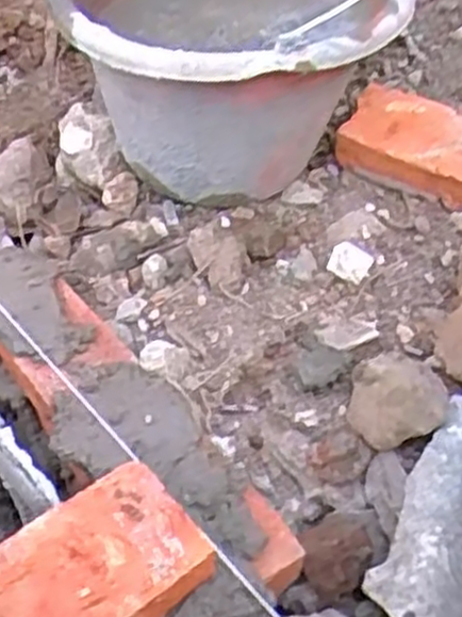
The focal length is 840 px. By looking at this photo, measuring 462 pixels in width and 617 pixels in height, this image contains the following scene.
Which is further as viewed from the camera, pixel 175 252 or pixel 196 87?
pixel 175 252

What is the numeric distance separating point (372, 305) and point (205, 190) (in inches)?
7.11

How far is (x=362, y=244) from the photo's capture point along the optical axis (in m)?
0.749

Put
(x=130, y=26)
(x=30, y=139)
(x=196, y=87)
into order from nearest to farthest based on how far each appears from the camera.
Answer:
(x=196, y=87), (x=130, y=26), (x=30, y=139)

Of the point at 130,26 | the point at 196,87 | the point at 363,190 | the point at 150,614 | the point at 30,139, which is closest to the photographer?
the point at 150,614

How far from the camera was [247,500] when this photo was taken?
571 millimetres

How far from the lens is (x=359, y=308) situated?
70.4cm

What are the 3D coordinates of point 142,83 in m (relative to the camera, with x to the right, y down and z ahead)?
(-0.069, -0.175, 0.651)

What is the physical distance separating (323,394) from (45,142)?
0.426 metres

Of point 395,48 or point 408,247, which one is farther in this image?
point 395,48

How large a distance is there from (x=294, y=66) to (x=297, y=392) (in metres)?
0.243

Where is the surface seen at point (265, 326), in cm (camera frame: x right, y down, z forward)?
(2.8, 1.5, 70.2)

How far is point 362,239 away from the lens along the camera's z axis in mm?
752

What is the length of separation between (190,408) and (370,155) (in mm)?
300

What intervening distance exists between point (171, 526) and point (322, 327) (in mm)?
267

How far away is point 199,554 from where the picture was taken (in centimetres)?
46.6

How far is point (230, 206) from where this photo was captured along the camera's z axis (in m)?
0.779

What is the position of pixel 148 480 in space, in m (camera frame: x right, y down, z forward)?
(-0.049, 0.101, 0.496)

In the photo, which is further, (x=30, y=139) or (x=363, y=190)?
(x=30, y=139)

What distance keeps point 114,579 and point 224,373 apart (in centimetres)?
23.8

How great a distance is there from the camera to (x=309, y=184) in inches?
31.41

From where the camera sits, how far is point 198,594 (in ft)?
1.577

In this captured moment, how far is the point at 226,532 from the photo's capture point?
549 millimetres
